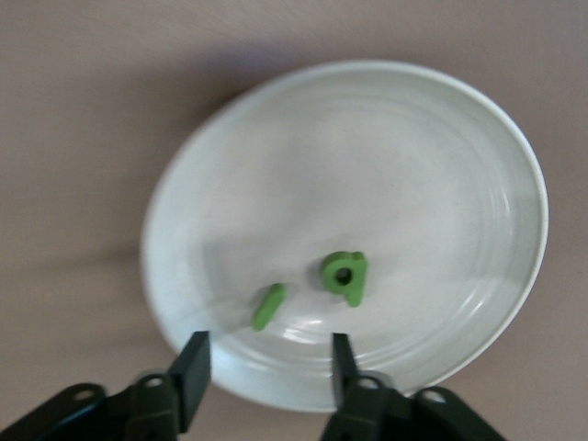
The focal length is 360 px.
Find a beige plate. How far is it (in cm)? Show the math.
Pixel: (441, 164)
Endpoints: (144, 281), (545, 186)
Size in the image = √((545 - 144)² + (281 - 186)²) = 412 px
Physical size ≈ 19.1 cm
Distance from the camera = focal length · physical size / size in the image = 360 · 19.1 / 412 = 16.7 cm
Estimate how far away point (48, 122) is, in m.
0.159
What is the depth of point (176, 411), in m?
0.103
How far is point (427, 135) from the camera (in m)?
0.168
